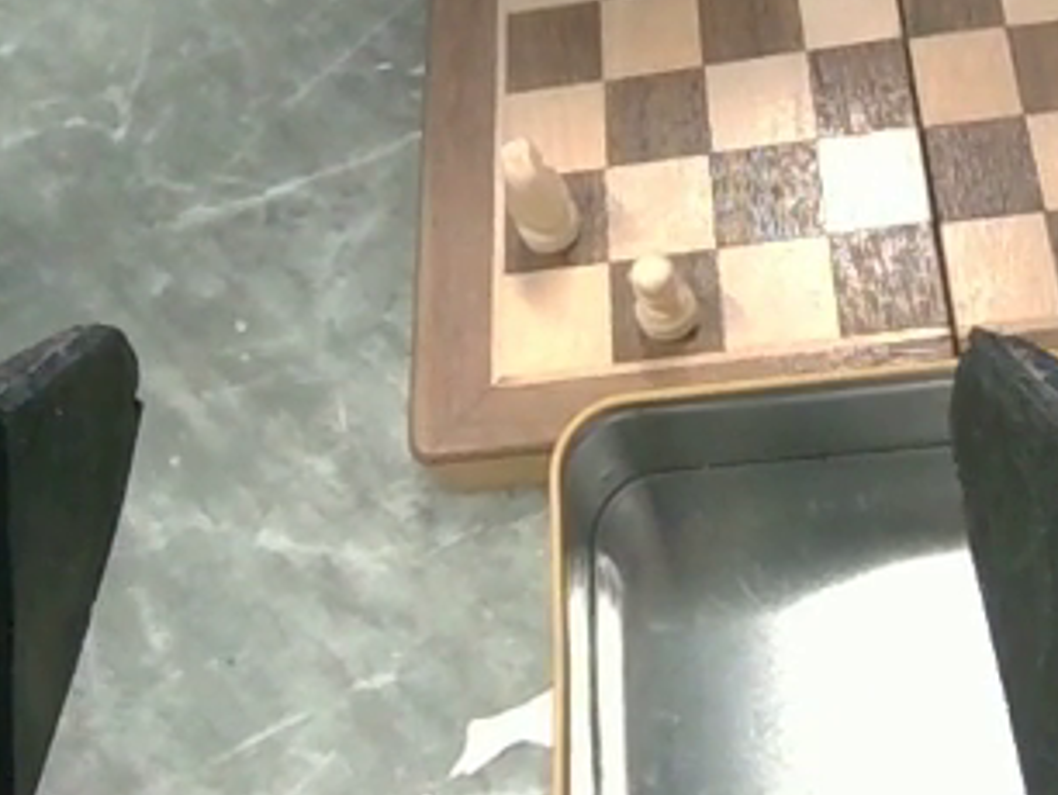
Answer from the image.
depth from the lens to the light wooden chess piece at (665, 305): 0.387 m
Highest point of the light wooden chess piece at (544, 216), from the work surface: 0.058 m
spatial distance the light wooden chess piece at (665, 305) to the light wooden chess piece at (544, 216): 0.044 m
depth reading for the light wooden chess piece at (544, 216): 0.408 m
